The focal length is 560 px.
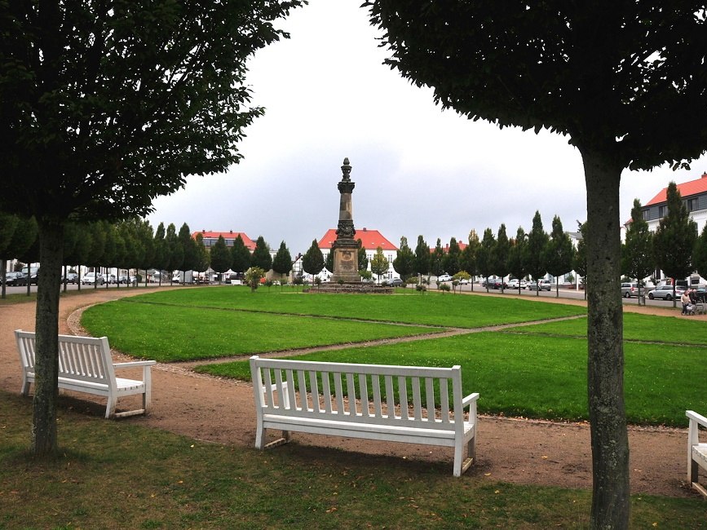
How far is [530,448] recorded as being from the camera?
19.8 feet

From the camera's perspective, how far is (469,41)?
3.69 m

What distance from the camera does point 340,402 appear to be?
205 inches

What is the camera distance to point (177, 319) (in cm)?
2270

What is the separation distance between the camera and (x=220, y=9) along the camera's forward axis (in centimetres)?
530

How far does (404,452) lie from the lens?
5.77 meters

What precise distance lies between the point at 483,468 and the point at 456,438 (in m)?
0.65

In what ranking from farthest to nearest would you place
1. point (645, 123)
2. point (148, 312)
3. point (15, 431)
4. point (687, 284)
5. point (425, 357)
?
point (687, 284) > point (148, 312) > point (425, 357) > point (15, 431) > point (645, 123)

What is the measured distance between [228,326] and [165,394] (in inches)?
441

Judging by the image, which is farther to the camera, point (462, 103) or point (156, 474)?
point (156, 474)

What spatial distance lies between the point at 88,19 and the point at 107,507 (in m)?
4.14

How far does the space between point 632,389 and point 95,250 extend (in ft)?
146

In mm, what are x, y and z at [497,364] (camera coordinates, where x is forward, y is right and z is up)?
(11904, 3081, -2115)

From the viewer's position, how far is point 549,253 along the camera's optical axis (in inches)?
2185

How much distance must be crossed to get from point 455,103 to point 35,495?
447 centimetres

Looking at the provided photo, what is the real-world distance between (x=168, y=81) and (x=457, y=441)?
4241 millimetres

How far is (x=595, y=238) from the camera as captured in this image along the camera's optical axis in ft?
11.6

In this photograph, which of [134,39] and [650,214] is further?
[650,214]

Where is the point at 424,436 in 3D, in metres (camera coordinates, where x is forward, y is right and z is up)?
(4.93, 0.63, -1.52)

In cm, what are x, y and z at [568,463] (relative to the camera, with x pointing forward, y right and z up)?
(547, 211, -195)

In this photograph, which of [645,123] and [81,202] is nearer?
[645,123]

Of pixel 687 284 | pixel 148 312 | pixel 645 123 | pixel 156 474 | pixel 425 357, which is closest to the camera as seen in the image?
pixel 645 123

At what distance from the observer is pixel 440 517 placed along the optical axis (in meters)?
4.00
